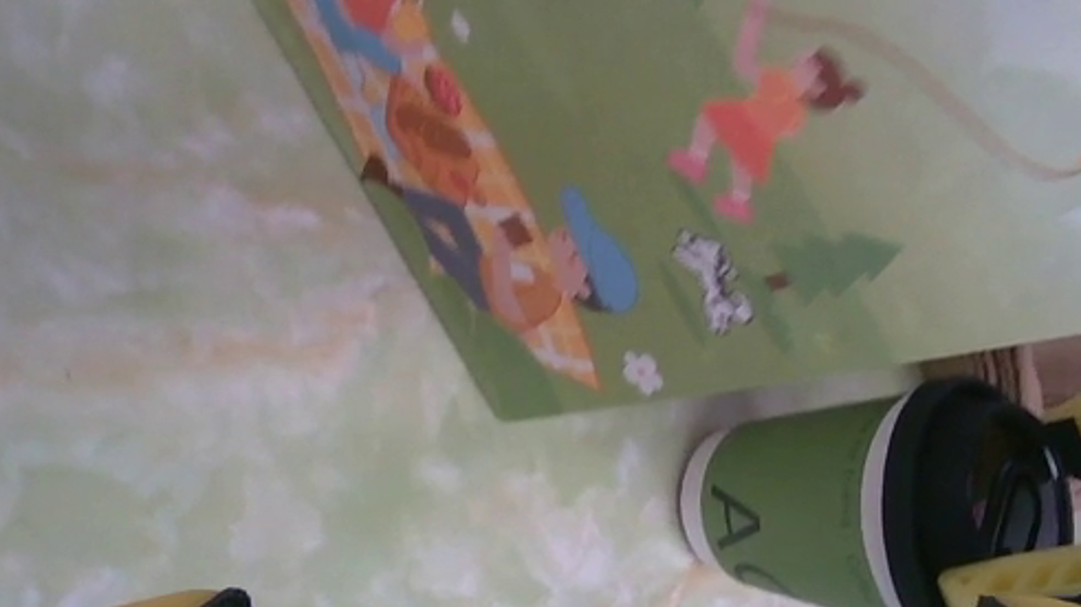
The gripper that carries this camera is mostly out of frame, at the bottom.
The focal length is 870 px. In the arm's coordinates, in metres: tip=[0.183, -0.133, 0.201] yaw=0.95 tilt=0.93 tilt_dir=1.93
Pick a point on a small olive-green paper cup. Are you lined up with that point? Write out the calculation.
Small olive-green paper cup: at (809, 522)
Going straight down, the gripper lands at: (207, 529)
Error right in the image: about 0.165 m
Error up in the image: about 0.003 m
Image right, in the arm's axes = (cos(yaw), sin(yaw)) = (cos(0.95), sin(0.95)) = (0.582, 0.813)
Image up, in the arm's axes = (-sin(yaw), cos(yaw)) = (-0.813, 0.582)
Move = error right * image right + error up * image up = 0.165 * (0.582, 0.813) + 0.003 * (-0.813, 0.582) = (0.094, 0.136) m
New position = tip + move = (0.183, -0.133) + (0.094, 0.136) = (0.277, 0.003) m
Distance to move = sqrt(0.094^2 + 0.136^2) = 0.165 m
Lined up (within 0.02 m)? 0.165 >= 0.02, so no
